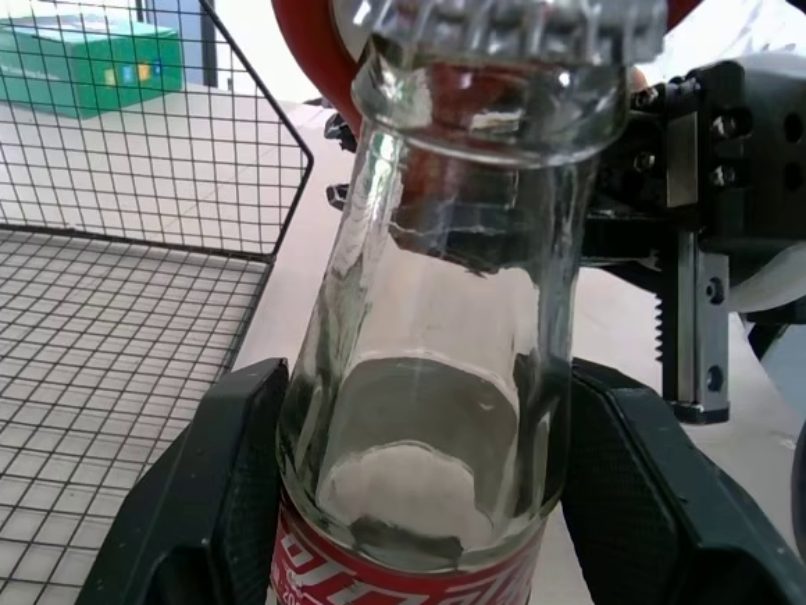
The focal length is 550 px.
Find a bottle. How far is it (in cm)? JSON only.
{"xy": [466, 139], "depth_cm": 6.4}
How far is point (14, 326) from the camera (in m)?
0.28
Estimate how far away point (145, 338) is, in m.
0.28
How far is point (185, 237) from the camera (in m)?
0.36
